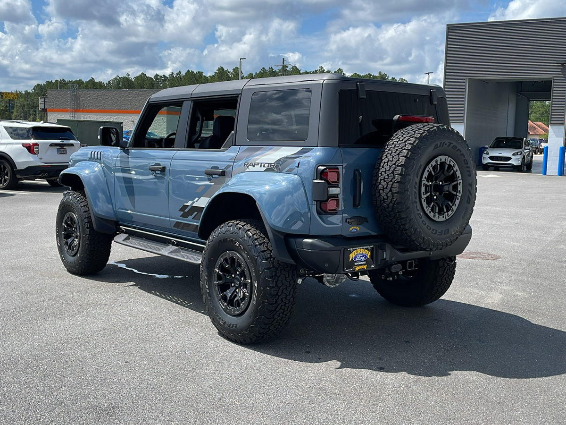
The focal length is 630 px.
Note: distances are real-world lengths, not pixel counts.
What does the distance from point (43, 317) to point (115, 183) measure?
171 centimetres

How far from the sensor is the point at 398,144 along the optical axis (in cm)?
439

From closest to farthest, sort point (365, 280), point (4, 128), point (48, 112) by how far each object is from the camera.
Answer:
point (365, 280) → point (4, 128) → point (48, 112)

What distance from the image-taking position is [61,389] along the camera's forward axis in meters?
3.84

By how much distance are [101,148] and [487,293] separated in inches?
171

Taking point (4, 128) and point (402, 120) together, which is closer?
point (402, 120)

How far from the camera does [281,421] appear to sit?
3488 millimetres

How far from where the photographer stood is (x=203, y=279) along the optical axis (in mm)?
4999

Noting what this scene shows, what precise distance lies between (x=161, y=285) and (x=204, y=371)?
251cm

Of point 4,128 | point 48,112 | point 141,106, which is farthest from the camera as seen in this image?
point 48,112

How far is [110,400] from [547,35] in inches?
1186

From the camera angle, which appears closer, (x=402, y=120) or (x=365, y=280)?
(x=402, y=120)

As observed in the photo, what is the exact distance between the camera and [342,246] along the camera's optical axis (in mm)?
4402

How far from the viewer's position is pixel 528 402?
3815 mm

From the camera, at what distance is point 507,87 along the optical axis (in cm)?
4087

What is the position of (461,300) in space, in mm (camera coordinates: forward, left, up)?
(6202, -1748, -864)

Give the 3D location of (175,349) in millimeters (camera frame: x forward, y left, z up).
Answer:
(4599, 784, -1001)

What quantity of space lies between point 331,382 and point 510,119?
42424 millimetres

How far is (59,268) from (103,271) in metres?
0.52

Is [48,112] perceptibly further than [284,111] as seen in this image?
Yes

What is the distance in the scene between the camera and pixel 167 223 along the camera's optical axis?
19.2 feet

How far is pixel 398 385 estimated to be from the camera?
159 inches

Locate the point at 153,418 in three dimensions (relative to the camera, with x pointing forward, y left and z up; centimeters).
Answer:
(349, 72, -114)
